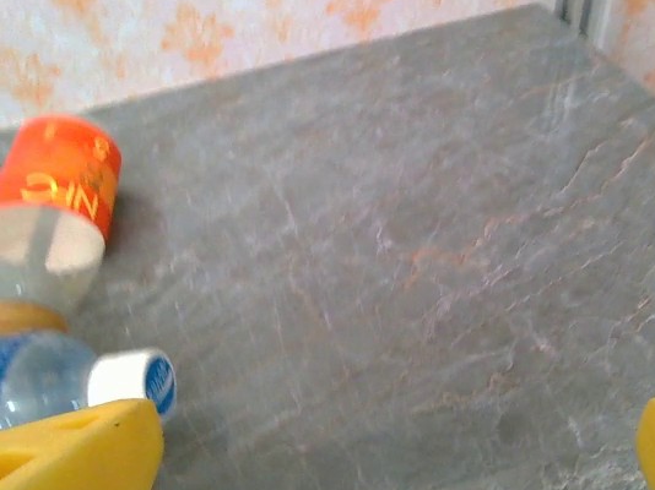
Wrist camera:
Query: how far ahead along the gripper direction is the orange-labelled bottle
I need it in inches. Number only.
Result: 6.9
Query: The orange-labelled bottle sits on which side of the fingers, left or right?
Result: left
